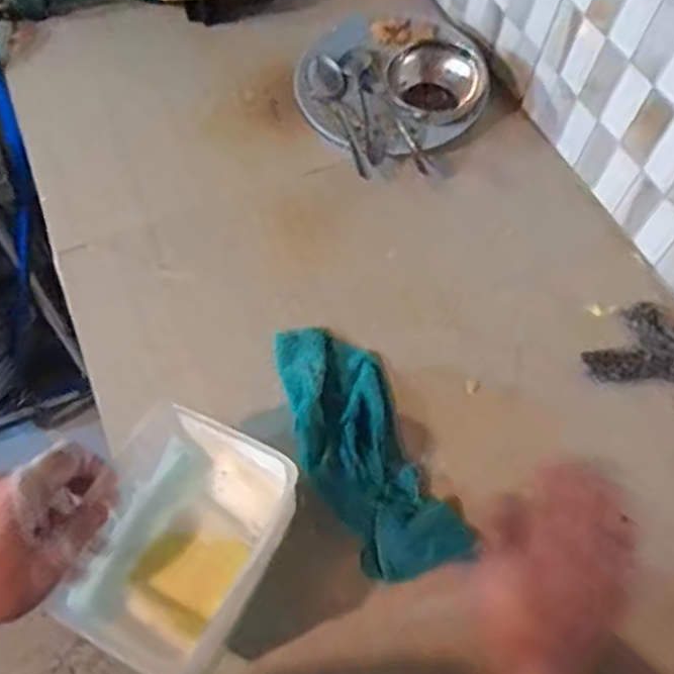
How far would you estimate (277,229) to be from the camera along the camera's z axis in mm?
752

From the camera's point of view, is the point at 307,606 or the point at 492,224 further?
the point at 492,224

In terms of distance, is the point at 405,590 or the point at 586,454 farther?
the point at 586,454

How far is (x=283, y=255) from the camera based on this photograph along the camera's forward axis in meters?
0.74

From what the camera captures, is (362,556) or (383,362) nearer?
(362,556)

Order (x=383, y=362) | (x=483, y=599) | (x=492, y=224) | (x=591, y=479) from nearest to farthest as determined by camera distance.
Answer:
(x=483, y=599) → (x=591, y=479) → (x=383, y=362) → (x=492, y=224)

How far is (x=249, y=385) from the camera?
651 millimetres

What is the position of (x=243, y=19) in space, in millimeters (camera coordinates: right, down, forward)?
(-126, -425, 879)

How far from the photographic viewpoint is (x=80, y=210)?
729 millimetres

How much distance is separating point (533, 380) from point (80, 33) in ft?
2.35

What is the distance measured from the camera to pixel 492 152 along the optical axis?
0.80m

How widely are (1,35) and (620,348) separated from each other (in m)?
0.86

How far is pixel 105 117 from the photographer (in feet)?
2.62

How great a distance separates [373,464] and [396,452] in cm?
2.6

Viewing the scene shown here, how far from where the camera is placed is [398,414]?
637 mm

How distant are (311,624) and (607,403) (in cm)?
34.5

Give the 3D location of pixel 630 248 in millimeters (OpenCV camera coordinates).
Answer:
(317, -97, 739)

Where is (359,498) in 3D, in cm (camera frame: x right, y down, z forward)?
(1.9, 14.2, 58.6)

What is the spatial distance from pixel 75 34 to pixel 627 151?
0.69m

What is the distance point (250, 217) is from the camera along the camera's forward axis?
75.9cm

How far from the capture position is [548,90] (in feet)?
2.52

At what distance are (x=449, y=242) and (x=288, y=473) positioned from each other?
37.0cm

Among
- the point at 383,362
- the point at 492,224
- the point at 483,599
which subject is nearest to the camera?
the point at 483,599
